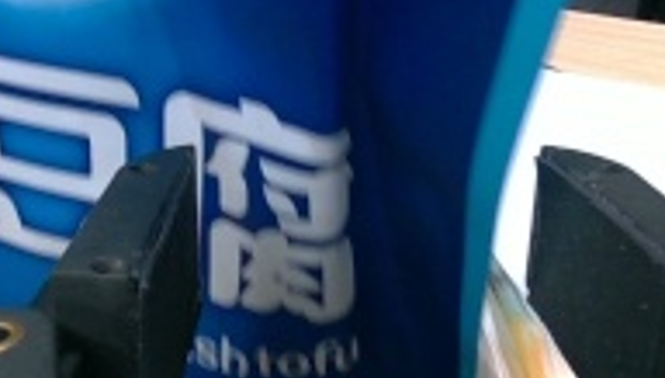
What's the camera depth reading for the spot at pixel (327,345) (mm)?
125 mm

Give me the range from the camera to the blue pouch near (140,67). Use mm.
113 mm

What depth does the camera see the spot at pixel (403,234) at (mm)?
113 mm

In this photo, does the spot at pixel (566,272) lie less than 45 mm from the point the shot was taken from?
No

